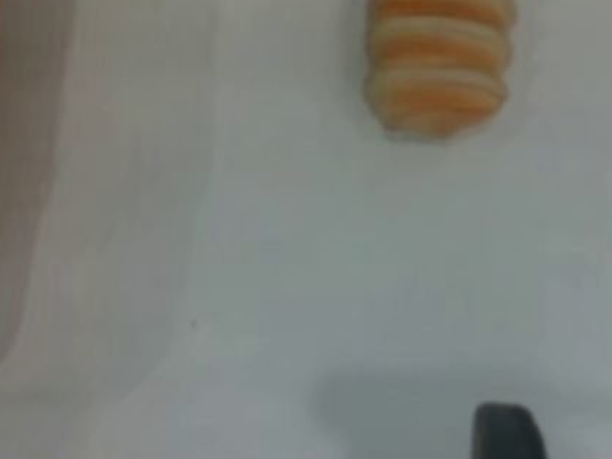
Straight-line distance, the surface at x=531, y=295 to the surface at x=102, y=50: 22 cm.
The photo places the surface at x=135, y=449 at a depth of 36 cm.
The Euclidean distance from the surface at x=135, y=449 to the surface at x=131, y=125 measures 14 cm.
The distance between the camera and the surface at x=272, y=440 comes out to 36 cm.
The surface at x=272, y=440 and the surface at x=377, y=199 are 11 cm apart.
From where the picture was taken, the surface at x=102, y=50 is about 40 cm away.
